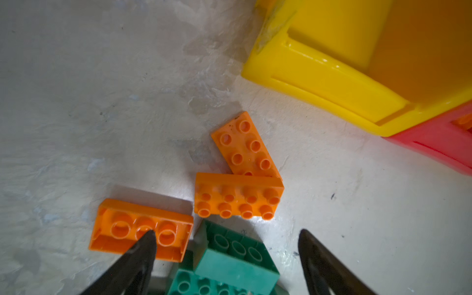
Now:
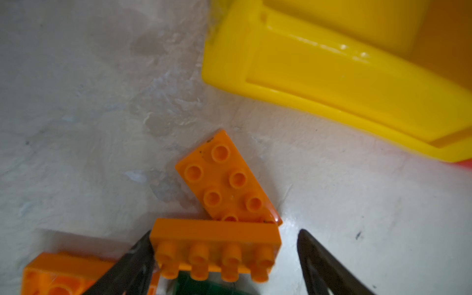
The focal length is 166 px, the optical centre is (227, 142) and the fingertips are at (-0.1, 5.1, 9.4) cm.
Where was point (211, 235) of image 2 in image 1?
[237, 182]
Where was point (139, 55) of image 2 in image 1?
[189, 54]
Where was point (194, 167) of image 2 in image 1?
[227, 135]
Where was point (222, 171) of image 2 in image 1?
[245, 139]
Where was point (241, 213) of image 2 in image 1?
[255, 171]
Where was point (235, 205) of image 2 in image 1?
[252, 164]
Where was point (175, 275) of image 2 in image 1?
[208, 214]
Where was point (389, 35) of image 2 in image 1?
[355, 54]
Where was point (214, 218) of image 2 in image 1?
[237, 173]
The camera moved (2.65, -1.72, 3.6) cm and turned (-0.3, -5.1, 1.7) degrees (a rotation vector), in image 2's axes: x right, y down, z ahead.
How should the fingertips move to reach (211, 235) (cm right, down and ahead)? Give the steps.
Match in image 1: (237, 182)
Lens distortion: small
With the camera's turn undone = (237, 182) rotated by (0.3, 5.1, -1.7) degrees = (253, 181)
Shift in y = 181 − 235 = -54 px
Pixels from centre = 181 − 142 = 39 px
Depth = (focal length × move down − pixels from centre × move ahead) / shift = (166 × (-1.72) − 39 × 3.6) / (-54) = (-285.52 − 140.4) / (-54) = -425.92 / (-54) = 7.9 cm
Right of the camera ≈ -0.8 cm
Down from the camera ≈ 4.2 cm
Offset = (right, down, depth) − fingertips = (-0.8, 4.2, 7.9) − (-0.1, 5.1, 9.4) = (-0.7, -0.9, -1.5) cm
Between the fingers? maybe
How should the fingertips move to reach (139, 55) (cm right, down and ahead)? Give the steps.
Match in image 1: (189, 54)
Lens distortion: small
With the camera's turn undone = (189, 54) rotated by (0.3, 5.1, -1.7) degrees = (202, 55)
Shift in x = 202 − 139 = 63 px
Pixels from centre = 202 − 227 = -25 px
Depth = (focal length × move right − pixels from centre × move ahead) / shift = (166 × 2.65 − (-25) × 3.6) / 63 = (439.9 − (-90)) / 63 = 529.9 / 63 = 8.4 cm
Right of the camera ≈ -4.5 cm
Down from the camera ≈ -4.2 cm
Offset = (right, down, depth) − fingertips = (-4.5, -4.2, 8.4) − (-0.1, 5.1, 9.4) = (-4.4, -9.3, -1.0) cm
Between the fingers? no
